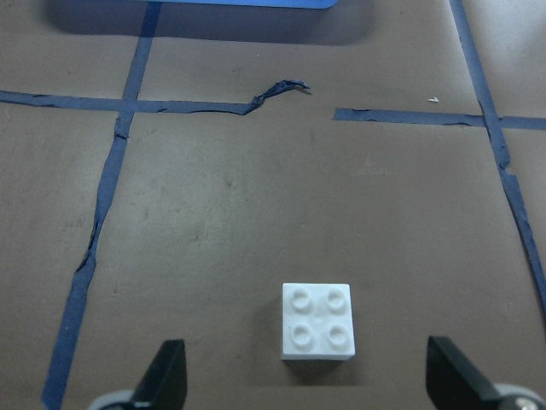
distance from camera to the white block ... 0.182 m
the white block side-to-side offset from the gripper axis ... right: 0.008 m
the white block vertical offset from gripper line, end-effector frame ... up: 0.006 m
